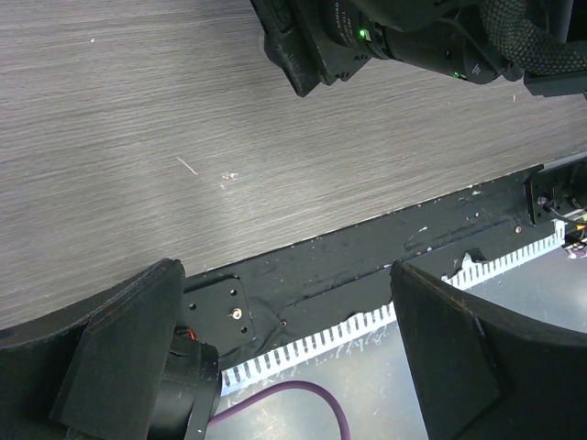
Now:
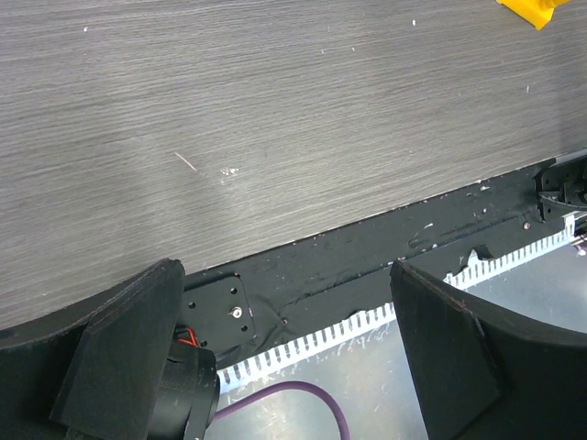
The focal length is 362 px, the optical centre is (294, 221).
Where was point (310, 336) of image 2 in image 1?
[309, 339]
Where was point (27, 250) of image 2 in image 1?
[32, 252]
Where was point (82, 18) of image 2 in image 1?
[89, 30]
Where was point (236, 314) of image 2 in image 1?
[235, 316]
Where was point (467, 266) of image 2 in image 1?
[461, 269]
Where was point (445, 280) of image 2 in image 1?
[443, 280]
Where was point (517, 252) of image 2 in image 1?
[510, 255]
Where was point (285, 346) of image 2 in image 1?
[284, 348]
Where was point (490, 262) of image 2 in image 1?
[483, 265]
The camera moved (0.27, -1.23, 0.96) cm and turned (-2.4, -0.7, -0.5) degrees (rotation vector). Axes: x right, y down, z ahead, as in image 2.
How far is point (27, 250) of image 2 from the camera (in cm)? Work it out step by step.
In image 1: (32, 252)
Lens distortion: small
Without the rotation = (32, 252) rotated by (2.4, 0.7, 0.5) degrees = (39, 234)
Disparity in y = 234 - 250 = -16 px
Pixels from centre = 234 - 221 = 13 px
Depth = (focal length * move down - pixels from centre * move ahead) / disparity = (362 * (-1.23) - 13 * 0.96) / (-16) = (-445.26 - 12.48) / (-16) = -457.74 / (-16) = 28.6 cm
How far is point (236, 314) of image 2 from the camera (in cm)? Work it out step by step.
In image 1: (235, 316)
Lens distortion: small
Without the rotation = (235, 316) rotated by (2.4, 0.7, 0.5) degrees = (239, 299)
Disparity in y = 299 - 314 = -15 px
Pixels from centre = 299 - 221 = 78 px
Depth = (focal length * move down - pixels from centre * move ahead) / disparity = (362 * (-1.23) - 78 * 0.96) / (-15) = (-445.26 - 74.88) / (-15) = -520.14 / (-15) = 34.7 cm
